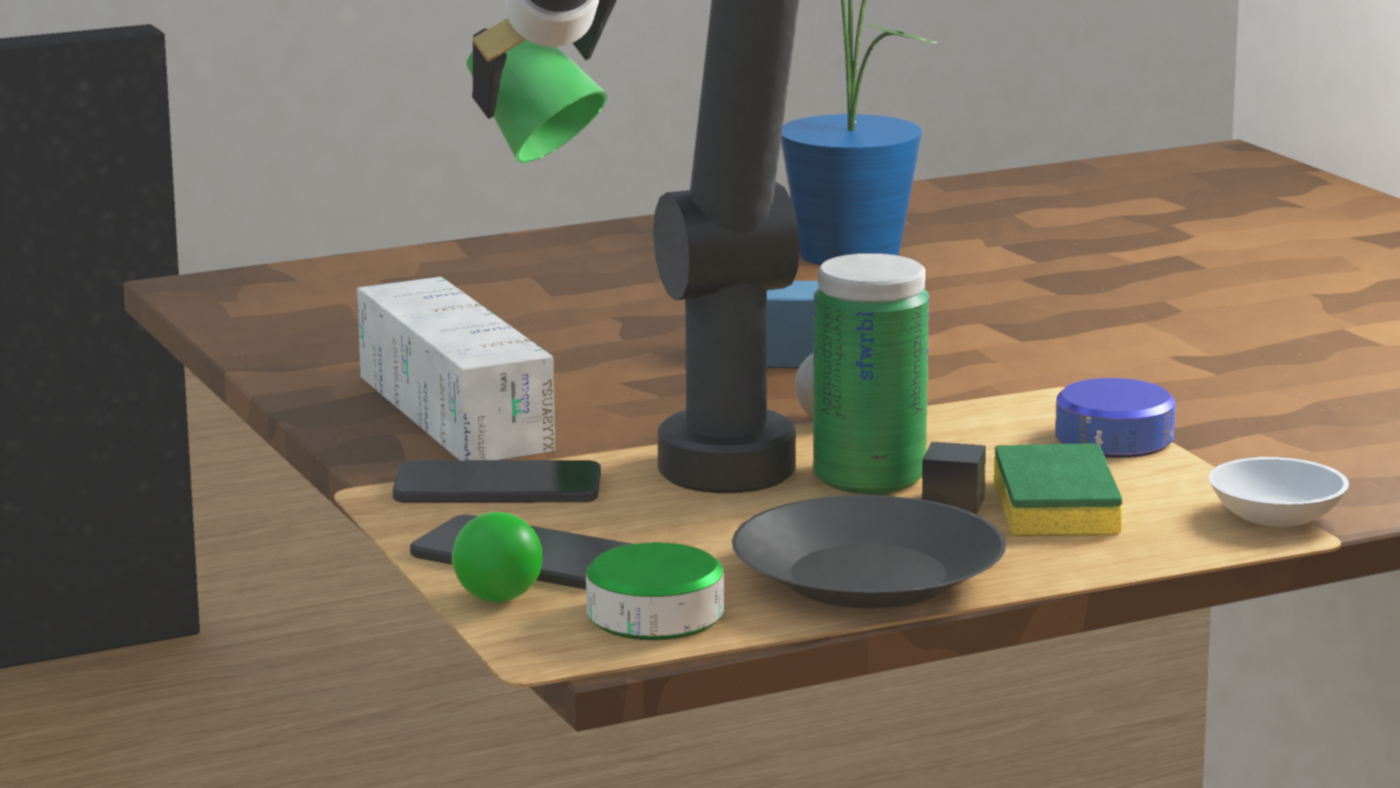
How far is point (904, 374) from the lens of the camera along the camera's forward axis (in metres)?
2.19

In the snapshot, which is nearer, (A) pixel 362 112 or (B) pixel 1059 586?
(B) pixel 1059 586

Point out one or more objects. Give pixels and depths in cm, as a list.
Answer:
- phone [497, 481]: 222.7 cm
- bowl [1278, 490]: 220.0 cm

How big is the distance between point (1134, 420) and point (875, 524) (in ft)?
0.82

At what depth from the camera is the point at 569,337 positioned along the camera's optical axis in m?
2.58

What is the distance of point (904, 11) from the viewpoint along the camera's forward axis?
4.88m

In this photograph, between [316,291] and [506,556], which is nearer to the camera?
[506,556]

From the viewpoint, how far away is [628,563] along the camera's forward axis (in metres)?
2.00

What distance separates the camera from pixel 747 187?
7.083 feet

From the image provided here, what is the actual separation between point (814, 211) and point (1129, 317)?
29.8 cm

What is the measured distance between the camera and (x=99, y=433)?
391.2cm

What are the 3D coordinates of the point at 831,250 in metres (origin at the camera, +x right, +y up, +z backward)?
(0.112, 0.123, -2.764)

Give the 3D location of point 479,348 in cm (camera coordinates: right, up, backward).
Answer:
(-15.8, 3.3, -231.2)

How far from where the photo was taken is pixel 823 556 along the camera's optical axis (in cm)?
209.8

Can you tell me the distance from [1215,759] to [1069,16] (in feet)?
5.50

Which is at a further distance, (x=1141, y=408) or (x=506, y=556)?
(x=1141, y=408)

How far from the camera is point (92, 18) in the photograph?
5.42 metres

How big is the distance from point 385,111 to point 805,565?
3285 mm
